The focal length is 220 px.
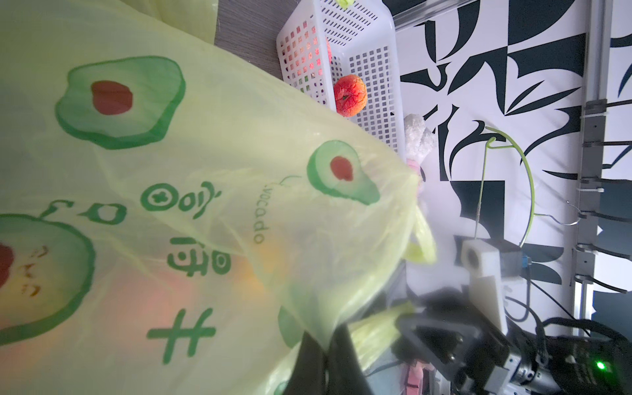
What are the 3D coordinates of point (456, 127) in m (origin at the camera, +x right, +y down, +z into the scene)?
(0.403, -0.175, 0.664)

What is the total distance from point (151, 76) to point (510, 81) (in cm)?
76.9

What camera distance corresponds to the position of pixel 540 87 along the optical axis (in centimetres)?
54.7

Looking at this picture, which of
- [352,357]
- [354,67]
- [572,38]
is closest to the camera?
[352,357]

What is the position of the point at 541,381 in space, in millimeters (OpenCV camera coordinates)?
(221, 181, 223)

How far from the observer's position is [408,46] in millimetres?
707

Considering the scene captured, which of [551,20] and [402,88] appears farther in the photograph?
[402,88]

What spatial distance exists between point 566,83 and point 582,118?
0.085 m

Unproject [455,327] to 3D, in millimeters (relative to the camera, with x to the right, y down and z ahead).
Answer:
(131, 126, 217)

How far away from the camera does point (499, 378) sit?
206 mm

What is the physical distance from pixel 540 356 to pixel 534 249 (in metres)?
0.504

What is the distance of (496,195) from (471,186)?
64 millimetres

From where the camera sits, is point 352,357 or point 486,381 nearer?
point 352,357

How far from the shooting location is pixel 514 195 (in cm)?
60.4

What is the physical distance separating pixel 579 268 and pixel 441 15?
72.5 cm

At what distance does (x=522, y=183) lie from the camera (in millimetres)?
592

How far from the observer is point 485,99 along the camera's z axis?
61.4cm

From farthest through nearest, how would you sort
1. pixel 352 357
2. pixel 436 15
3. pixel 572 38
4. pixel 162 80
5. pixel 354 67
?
pixel 436 15, pixel 572 38, pixel 354 67, pixel 162 80, pixel 352 357

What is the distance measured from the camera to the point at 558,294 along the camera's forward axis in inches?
22.95

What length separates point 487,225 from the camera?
0.652 m

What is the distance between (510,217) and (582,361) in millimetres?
508

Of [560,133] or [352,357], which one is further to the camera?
[560,133]

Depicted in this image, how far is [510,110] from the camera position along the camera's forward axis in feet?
1.926
